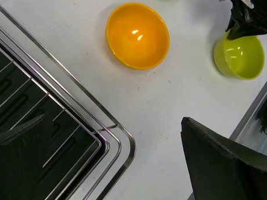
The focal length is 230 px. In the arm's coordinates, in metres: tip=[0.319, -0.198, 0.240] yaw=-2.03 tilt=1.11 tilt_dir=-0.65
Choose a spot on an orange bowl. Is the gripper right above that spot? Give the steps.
Orange bowl: pixel (137, 35)
Spot straight below the gripper: (73, 130)
Error right in the picture ~ 0.104 m
Error up in the picture ~ 0.169 m
Picture right, in the arm's axes = (cos(yaw), sin(yaw)) = (cos(-2.03), sin(-2.03)) = (-0.443, -0.896)
Picture up, in the arm's axes = (-sin(yaw), cos(yaw)) = (0.896, -0.443)
Move = error right * picture right + error up * picture up = 0.104 * (-0.443, -0.896) + 0.169 * (0.896, -0.443) = (0.105, -0.168) m
New position = tip + move = (0.319, -0.198) + (0.105, -0.168) = (0.424, -0.366) m
Length of the move = sqrt(0.105**2 + (-0.168)**2) = 0.198 m
Lined up (within 0.02 m)? 0.198 >= 0.02, so no
